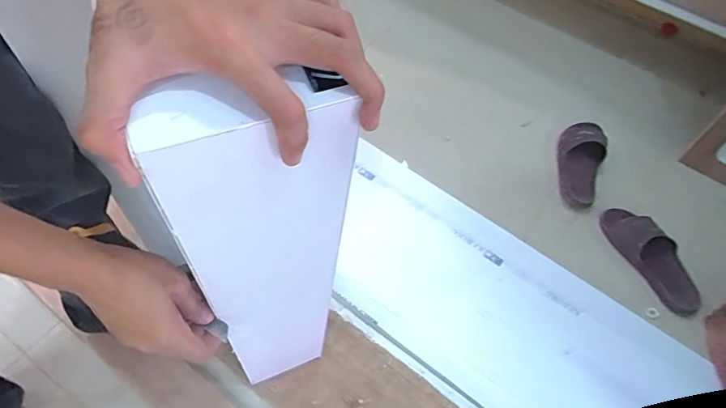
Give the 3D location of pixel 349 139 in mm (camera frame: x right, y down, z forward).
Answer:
(-8, -38, 281)

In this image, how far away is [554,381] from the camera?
0.84 m

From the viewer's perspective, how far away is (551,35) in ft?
4.19

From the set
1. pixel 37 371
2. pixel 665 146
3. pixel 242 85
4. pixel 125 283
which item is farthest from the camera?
pixel 665 146

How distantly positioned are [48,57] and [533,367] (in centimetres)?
83.9

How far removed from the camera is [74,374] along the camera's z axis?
80.6cm

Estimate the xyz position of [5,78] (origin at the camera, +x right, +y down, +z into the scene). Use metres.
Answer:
(-0.330, -0.116, 0.442)

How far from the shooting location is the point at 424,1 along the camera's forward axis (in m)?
1.52

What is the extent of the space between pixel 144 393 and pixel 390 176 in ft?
2.04

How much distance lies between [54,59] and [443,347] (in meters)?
0.71

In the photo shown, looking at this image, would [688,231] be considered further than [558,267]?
Yes

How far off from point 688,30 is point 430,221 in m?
0.83

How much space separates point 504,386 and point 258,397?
1.376 ft

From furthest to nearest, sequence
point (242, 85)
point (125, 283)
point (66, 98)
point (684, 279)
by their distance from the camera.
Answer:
point (684, 279) → point (66, 98) → point (125, 283) → point (242, 85)

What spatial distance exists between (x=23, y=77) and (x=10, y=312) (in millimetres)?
573

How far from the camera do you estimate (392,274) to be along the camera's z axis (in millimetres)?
937

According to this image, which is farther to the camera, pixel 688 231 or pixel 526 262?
pixel 688 231

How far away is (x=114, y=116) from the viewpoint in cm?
22.4

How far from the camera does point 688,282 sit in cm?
89.9

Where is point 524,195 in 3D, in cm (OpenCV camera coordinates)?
(38.6, -2.0, 114.5)

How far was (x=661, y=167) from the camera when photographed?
1135 mm

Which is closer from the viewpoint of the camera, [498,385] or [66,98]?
[66,98]

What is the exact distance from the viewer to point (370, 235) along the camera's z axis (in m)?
0.97
